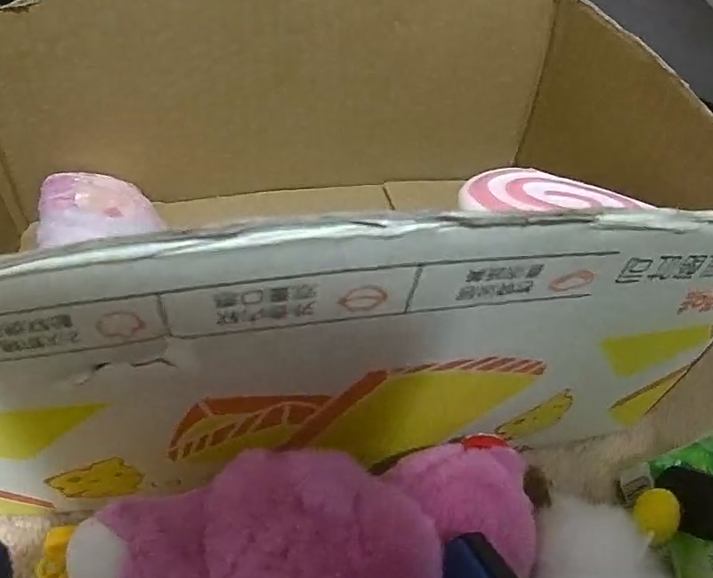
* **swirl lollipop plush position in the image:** <538, 193>
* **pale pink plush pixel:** <92, 206>
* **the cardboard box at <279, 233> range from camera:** 7.5 centimeters
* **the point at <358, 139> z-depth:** 23.8 centimeters
